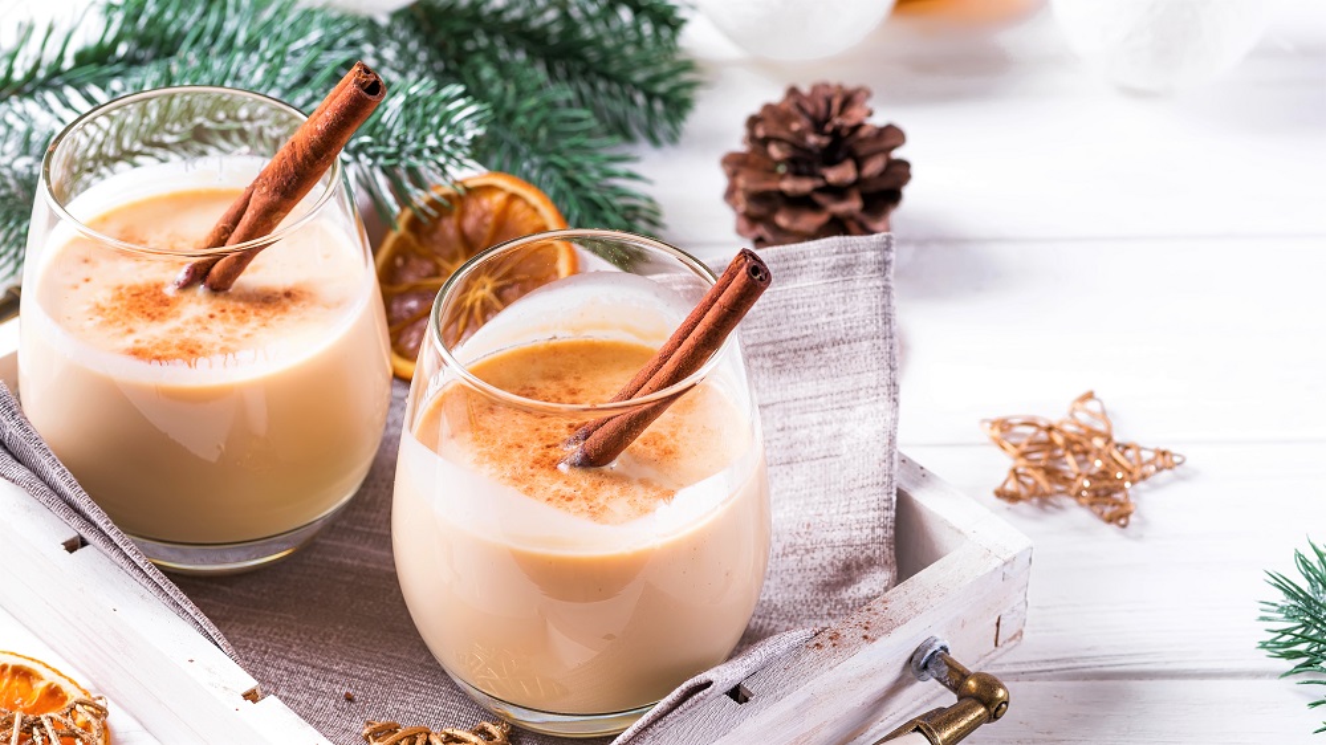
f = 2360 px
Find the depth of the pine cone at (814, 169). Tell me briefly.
Roughly 0.721 meters.
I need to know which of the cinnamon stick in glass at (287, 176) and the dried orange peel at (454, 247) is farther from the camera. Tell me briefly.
Looks like the dried orange peel.
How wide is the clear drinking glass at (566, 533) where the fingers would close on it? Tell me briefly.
Maybe 0.075 meters.
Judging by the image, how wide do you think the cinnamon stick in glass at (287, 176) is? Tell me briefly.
Looks like 0.011 meters.
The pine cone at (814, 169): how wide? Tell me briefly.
Roughly 0.047 meters.
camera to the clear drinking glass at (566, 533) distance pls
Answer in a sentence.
I'd say 0.465 meters.
